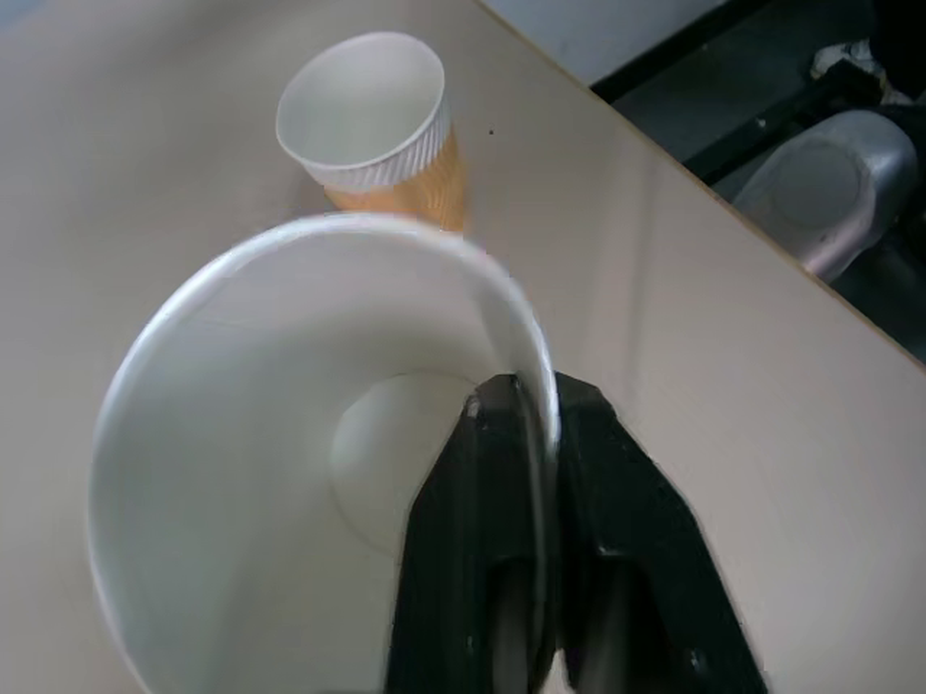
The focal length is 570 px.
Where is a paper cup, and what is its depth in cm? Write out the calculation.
Pixel: (365, 112)
Edges: (292, 157), (451, 124)
Apparent size = √((451 - 292)² + (157 - 124)²) = 162 px
Physical size ≈ 6.4 cm
Distance = focal length · physical size / apparent size = 570 · 6.4 / 162 = 22.5 cm
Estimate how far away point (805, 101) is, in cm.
92.3
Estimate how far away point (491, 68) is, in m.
0.33
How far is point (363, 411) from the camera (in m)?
0.15
